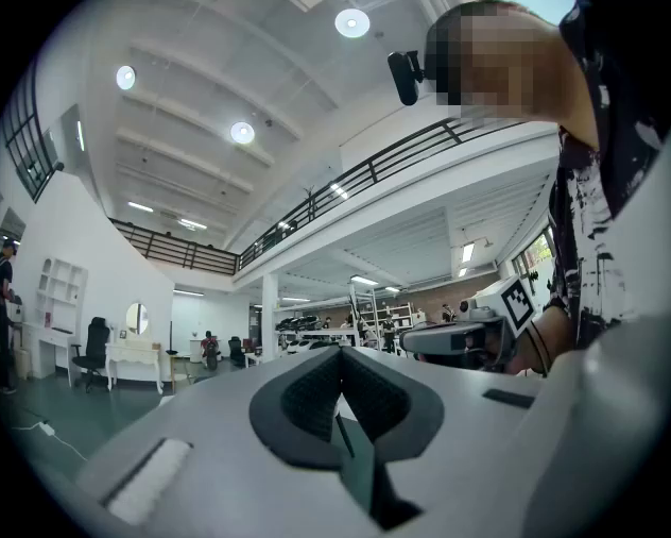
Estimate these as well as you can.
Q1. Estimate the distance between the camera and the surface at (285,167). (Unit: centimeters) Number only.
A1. 416

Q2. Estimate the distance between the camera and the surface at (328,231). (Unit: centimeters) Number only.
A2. 232

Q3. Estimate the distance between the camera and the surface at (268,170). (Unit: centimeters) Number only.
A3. 488

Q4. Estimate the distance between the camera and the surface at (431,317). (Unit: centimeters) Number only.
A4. 587

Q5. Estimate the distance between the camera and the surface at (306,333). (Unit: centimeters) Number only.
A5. 230

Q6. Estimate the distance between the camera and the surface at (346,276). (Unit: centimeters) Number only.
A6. 497

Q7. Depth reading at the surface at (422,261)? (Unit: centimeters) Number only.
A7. 402

